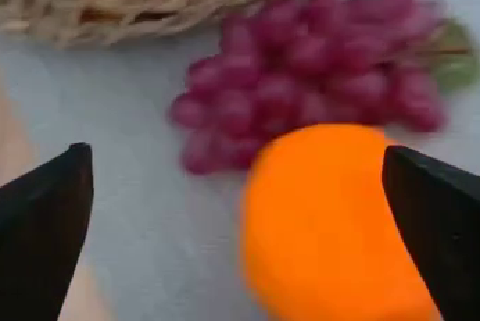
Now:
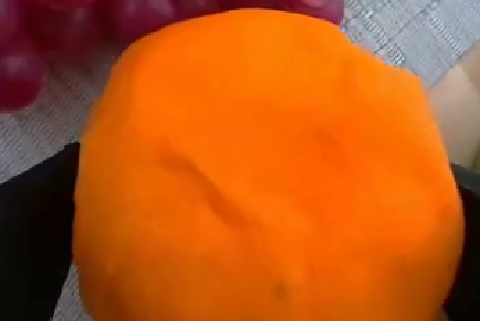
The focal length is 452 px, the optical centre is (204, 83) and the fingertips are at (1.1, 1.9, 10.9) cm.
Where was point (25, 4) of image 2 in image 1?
[254, 113]
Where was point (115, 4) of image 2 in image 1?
[298, 112]
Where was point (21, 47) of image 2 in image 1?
[250, 136]
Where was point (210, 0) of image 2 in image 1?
[348, 107]
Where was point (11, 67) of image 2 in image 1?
[245, 146]
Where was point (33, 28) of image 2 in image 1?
[257, 126]
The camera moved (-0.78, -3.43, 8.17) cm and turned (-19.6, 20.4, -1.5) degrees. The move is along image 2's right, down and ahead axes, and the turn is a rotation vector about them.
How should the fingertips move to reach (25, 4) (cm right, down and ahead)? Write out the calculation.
Same point in image 1: (254, 113)
Lens distortion: small
With the camera's turn undone = (254, 113) rotated by (19.6, -20.4, 1.5) degrees = (89, -49)
Parallax in x = 89 - 25 = 64 px
Pixels from centre = 89 - 204 = -115 px
Depth = (focal length · move right - pixels from centre · move ahead) / parallax = (452 · (-0.78) - (-115) · 8.17) / 64 = (-352.56 - (-939.55)) / 64 = 586.99 / 64 = 9.2 cm
Right of the camera = (x - centre x) · depth / focal length = (25 - 204) · 9.2 / 452 = -3.6 cm
Down from the camera = (y - centre y) · depth / focal length = (4 - 83) · 9.2 / 452 = -1.6 cm
Offset = (right, down, depth) - fingertips = (-3.6, -1.6, 9.2) - (1.1, 1.9, 10.9) = (-4.7, -3.5, -1.7) cm
Is that point where the fingertips would close? no
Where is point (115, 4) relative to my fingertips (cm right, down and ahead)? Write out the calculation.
Same point in image 1: (298, 112)
Lens distortion: small
With the camera's turn undone = (298, 112) rotated by (19.6, -20.4, 1.5) degrees = (135, -47)
Parallax in y = -47 - 4 = -51 px
Pixels from centre = -47 - 83 = -130 px
Depth = (focal length · move down - pixels from centre · move ahead) / parallax = (452 · (-3.43) - (-130) · 8.17) / (-51) = (-1550.36 - (-1062.1)) / (-51) = -488.26 / (-51) = 9.6 cm
Right of the camera = (x - centre x) · depth / focal length = (115 - 204) · 9.6 / 452 = -1.9 cm
Down from the camera = (y - centre y) · depth / focal length = (4 - 83) · 9.6 / 452 = -1.7 cm
Offset = (right, down, depth) - fingertips = (-1.9, -1.7, 9.6) - (1.1, 1.9, 10.9) = (-3.0, -3.6, -1.3) cm
Is that point where the fingertips would close? no
